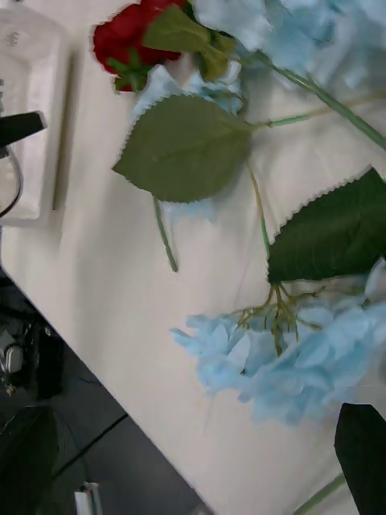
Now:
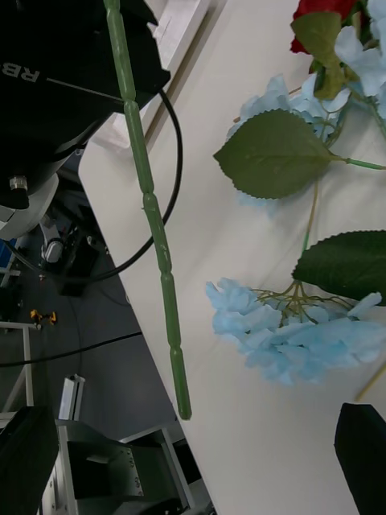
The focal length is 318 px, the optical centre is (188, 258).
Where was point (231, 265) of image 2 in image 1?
[192, 297]
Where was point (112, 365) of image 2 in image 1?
[120, 455]
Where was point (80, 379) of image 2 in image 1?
[91, 486]
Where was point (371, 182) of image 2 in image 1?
[305, 137]
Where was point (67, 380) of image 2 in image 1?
[77, 494]
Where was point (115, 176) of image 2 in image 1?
[38, 253]
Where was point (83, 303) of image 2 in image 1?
[65, 400]
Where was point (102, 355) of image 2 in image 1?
[105, 448]
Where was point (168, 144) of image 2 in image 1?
[79, 196]
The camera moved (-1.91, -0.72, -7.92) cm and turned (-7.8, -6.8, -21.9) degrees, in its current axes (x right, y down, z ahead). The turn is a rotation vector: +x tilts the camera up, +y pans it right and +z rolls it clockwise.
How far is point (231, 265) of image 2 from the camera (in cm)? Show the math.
Match in image 1: (192, 297)
Lens distortion: small
Corrected for the turn = (192, 297) rotated by (7.8, 6.8, 21.9) degrees = (222, 260)
Parallax in x = 222 - 231 = -9 px, too small to triangulate
Estimated depth ≈ 42.3 cm
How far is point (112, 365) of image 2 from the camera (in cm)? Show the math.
Match in image 1: (120, 455)
Lens distortion: small
Corrected for the turn = (120, 455) rotated by (7.8, 6.8, 21.9) degrees = (107, 368)
Parallax in x = 107 - 112 = -5 px, too small to triangulate
Estimated depth ≈ 203.1 cm
